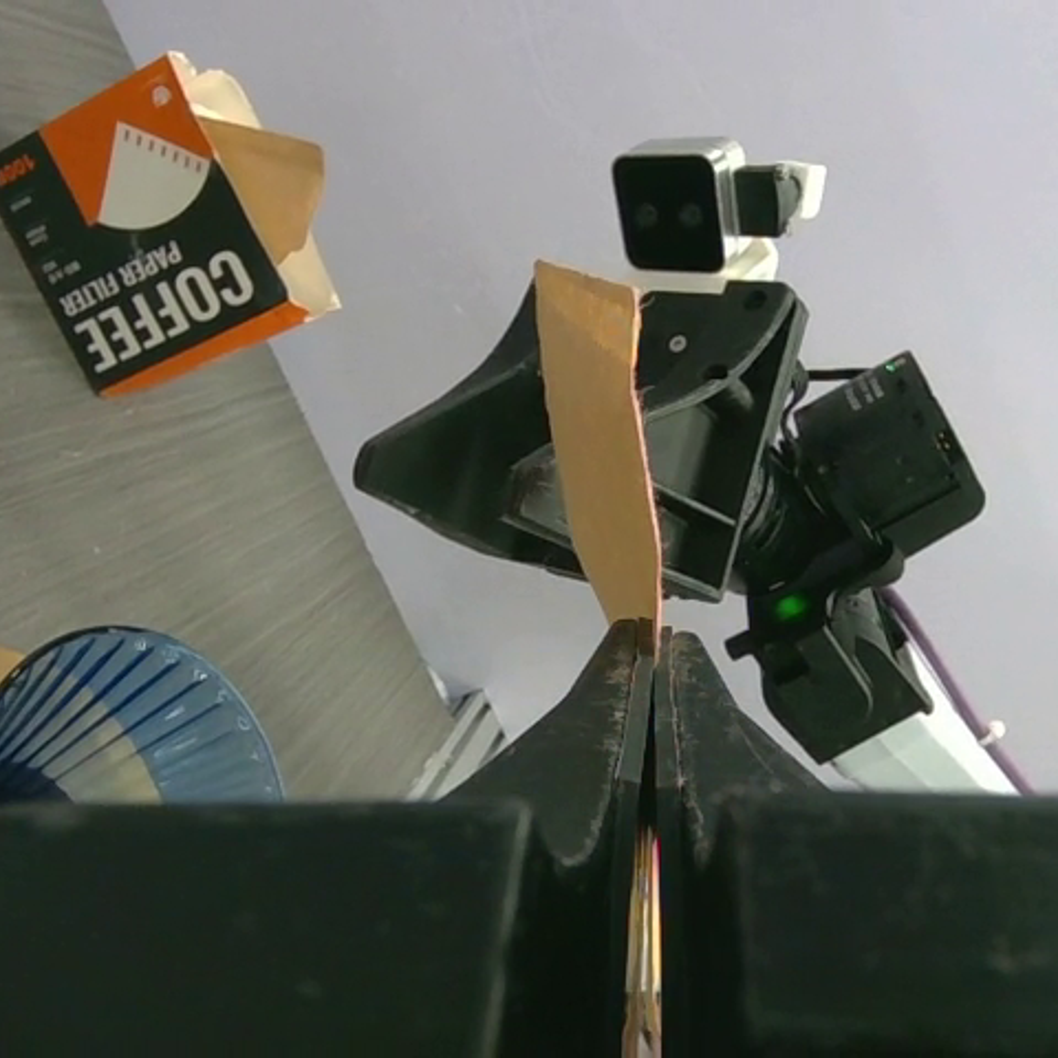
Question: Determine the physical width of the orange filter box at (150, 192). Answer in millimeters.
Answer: about 172 millimeters

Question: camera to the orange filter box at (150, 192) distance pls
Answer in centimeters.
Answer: about 48.9 centimeters

